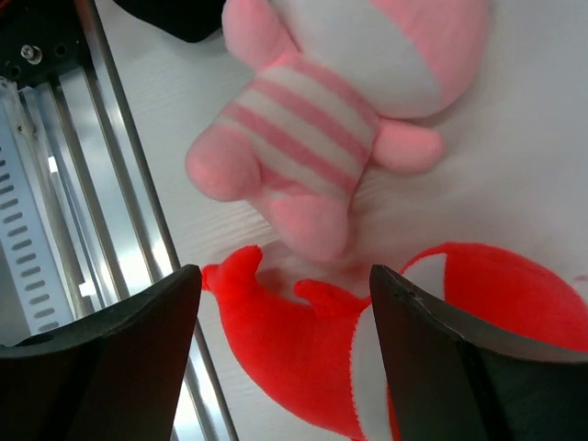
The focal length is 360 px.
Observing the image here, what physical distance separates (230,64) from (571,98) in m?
0.217

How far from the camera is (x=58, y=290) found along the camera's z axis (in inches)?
10.76

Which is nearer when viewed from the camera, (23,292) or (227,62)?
(227,62)

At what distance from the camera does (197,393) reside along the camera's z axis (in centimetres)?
25.8

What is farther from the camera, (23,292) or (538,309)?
(23,292)

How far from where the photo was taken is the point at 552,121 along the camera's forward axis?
216 millimetres

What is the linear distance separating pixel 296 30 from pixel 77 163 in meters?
0.196

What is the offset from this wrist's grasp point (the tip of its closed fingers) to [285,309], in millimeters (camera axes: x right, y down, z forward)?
(-1, 31, 66)

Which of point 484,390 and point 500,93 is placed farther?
point 500,93

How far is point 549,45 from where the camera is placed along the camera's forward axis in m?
0.215

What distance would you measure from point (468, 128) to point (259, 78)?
0.134m

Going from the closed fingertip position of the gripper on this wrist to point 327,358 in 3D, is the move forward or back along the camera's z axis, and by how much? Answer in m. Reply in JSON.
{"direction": "forward", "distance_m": 0.035}

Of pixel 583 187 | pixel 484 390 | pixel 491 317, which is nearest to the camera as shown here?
pixel 484 390

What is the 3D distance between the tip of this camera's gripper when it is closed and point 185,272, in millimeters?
40

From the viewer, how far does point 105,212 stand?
26.6 cm

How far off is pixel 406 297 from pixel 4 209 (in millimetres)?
314

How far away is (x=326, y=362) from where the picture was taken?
18.4 cm

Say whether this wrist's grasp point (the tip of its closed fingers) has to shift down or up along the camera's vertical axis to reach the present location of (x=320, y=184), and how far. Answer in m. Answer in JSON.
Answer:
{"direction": "up", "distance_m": 0.040}

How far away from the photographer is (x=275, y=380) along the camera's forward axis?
0.652ft

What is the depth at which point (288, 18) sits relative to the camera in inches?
6.71

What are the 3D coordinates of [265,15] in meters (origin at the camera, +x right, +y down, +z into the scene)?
(-0.014, -0.101, 0.173)

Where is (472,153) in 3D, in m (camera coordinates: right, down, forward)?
(0.112, -0.044, 0.224)

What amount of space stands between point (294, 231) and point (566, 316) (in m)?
0.121

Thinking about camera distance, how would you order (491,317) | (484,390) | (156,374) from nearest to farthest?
(484,390) → (156,374) → (491,317)

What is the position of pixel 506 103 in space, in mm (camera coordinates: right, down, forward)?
(131, -74, 220)

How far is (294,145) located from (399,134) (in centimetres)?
5.8

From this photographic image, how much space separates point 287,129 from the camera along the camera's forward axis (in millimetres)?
177
